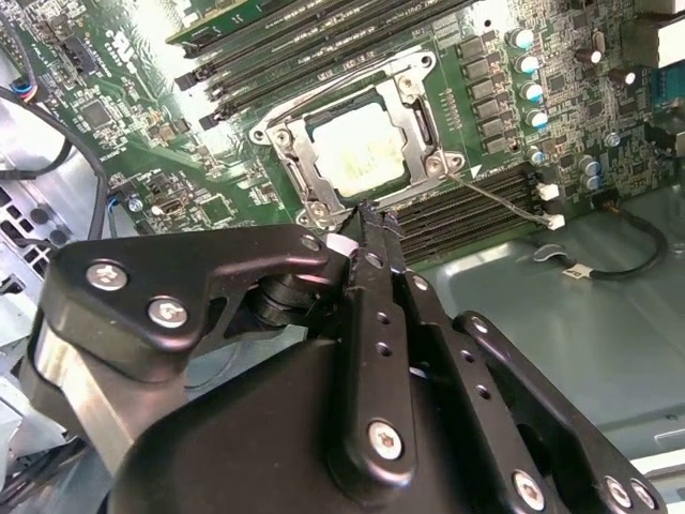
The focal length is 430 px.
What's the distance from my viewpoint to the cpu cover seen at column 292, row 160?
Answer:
It's roughly 23.0 cm from the lens.
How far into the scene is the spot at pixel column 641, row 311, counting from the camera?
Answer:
19.1 cm from the camera.
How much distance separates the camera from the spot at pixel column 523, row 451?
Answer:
It's 7.2 cm away.
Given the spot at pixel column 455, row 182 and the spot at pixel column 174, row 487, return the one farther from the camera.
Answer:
That would be the spot at pixel column 455, row 182.
